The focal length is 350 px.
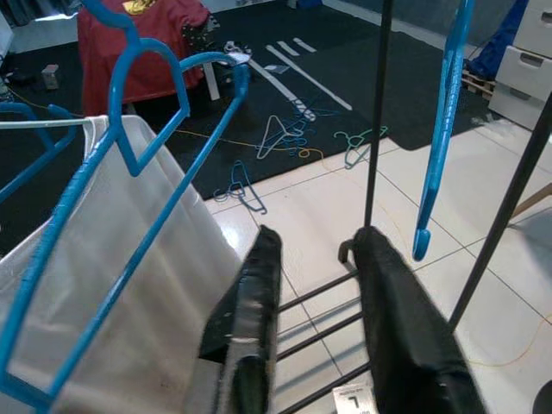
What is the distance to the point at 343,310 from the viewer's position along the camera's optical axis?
943 mm

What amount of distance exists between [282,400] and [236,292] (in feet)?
2.77

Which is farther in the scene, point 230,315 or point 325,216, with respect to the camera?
point 325,216

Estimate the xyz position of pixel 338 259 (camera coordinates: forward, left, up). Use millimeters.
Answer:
(1057, -180, -161)

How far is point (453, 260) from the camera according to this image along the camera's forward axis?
3.366 feet

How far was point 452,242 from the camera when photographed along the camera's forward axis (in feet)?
3.50

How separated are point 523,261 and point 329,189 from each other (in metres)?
0.63

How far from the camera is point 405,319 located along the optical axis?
67 millimetres

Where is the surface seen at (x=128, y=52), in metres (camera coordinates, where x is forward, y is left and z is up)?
(0.220, 0.095, 0.097)

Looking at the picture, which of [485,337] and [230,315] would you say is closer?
[230,315]

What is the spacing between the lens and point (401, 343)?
65mm

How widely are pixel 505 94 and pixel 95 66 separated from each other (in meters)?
1.73

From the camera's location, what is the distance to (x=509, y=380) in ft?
2.60

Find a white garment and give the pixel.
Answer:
(130, 285)

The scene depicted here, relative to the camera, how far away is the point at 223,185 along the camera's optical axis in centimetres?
132.2

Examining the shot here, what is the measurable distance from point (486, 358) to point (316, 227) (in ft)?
1.89

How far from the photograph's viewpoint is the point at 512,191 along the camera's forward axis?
46.7 centimetres

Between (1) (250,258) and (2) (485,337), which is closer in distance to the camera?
(1) (250,258)
